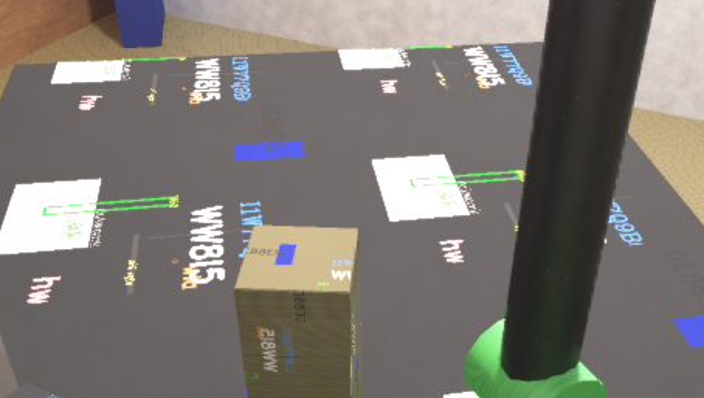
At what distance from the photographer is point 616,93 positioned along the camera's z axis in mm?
434

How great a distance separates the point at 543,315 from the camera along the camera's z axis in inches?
20.24

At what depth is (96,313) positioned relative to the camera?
31.58 inches

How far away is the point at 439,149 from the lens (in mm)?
1053

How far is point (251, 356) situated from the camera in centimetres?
54.5

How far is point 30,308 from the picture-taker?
81.0 cm
